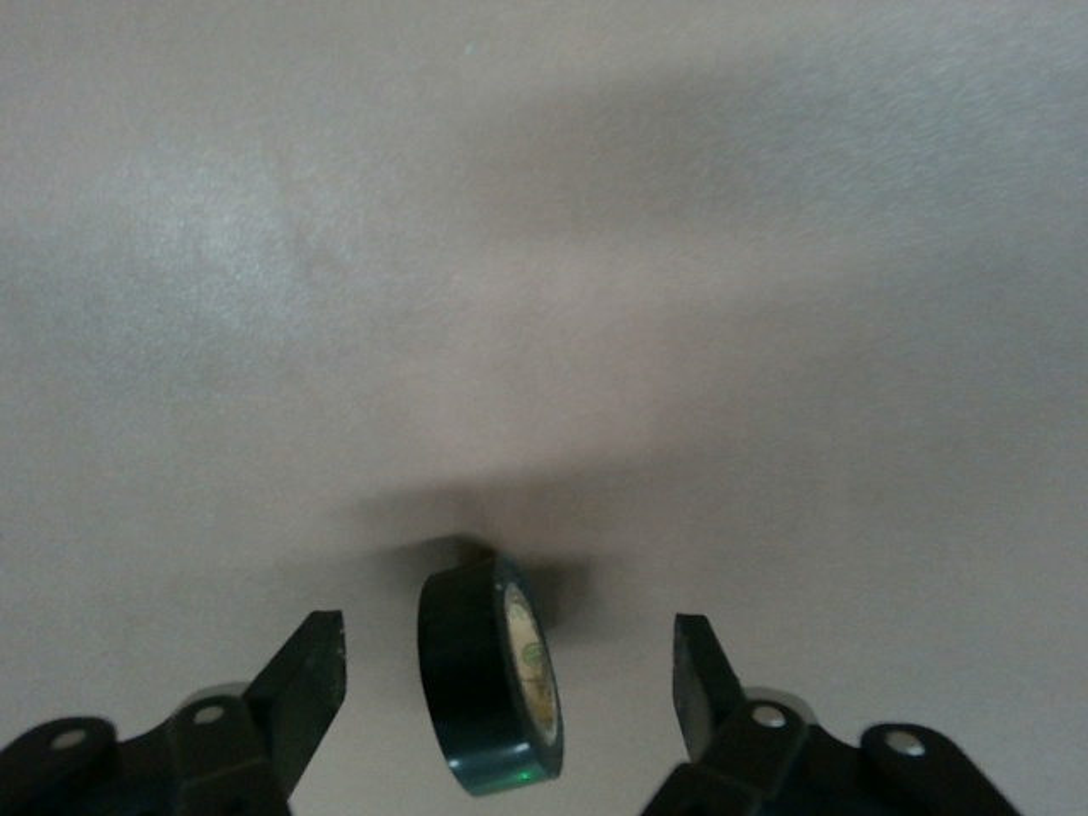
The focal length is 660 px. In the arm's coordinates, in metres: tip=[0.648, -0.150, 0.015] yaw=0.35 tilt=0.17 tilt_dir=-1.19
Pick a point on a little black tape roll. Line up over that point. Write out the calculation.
Little black tape roll: at (483, 691)
Going straight down, the gripper lands at: (507, 664)
Error right in the image ≈ -0.003 m
Error up in the image ≈ 0.016 m (as if seen from straight overhead; perspective puts the point's pixel below the landing spot)
Image right, in the arm's axes = (cos(yaw), sin(yaw)) = (cos(0.35), sin(0.35)) = (0.939, 0.343)
Image up, in the arm's axes = (-sin(yaw), cos(yaw)) = (-0.343, 0.939)
Move = error right * image right + error up * image up = -0.003 * (0.939, 0.343) + 0.016 * (-0.343, 0.939) = (-0.008, 0.014) m
Goal = tip + move = (0.648, -0.150) + (-0.008, 0.014) = (0.640, -0.136) m
Distance to move = sqrt((-0.008)^2 + 0.014^2) = 0.016 m
Lined up before moving (within 0.02 m)? 0.016 < 0.02, so yes
